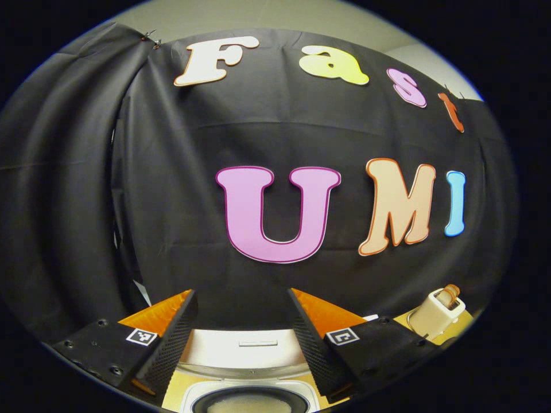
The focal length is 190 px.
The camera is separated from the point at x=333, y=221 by 44 cm.
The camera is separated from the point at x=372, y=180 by 43 cm.
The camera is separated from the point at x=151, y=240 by 36 cm.
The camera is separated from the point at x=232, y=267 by 45 cm.
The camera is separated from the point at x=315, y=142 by 42 cm.
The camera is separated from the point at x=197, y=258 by 41 cm.
